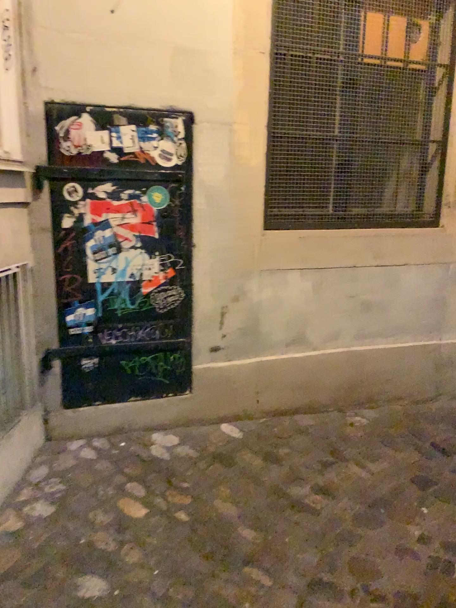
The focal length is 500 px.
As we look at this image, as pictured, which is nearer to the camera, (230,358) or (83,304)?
(83,304)

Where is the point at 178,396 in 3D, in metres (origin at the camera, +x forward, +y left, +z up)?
(2.36, 0.23, -0.47)

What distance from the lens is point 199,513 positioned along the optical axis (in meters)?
1.81

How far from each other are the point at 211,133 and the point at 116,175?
0.45m

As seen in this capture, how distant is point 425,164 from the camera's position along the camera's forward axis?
275 centimetres

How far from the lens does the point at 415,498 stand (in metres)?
1.96

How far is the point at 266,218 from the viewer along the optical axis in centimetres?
242

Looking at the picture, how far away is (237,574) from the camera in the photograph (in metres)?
1.54

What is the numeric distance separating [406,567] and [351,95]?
6.93ft

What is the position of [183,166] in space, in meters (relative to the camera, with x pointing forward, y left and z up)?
(2.15, 0.19, 0.56)

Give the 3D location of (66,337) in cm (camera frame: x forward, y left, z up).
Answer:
(214, 68, -17)

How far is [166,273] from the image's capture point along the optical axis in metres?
2.22

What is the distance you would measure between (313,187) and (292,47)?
2.12 feet

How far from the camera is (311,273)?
2471 millimetres

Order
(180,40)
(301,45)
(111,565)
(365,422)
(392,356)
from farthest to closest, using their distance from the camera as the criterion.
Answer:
(392,356) > (365,422) > (301,45) > (180,40) > (111,565)

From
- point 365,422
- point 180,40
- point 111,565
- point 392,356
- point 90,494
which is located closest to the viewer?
point 111,565

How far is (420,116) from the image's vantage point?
8.84ft

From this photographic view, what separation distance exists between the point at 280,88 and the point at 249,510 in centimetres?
180

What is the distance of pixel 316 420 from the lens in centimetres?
250

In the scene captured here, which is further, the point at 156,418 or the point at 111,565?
the point at 156,418

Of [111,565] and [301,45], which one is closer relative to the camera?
[111,565]

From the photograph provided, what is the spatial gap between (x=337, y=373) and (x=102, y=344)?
3.97ft

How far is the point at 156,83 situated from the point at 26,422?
1.46 m
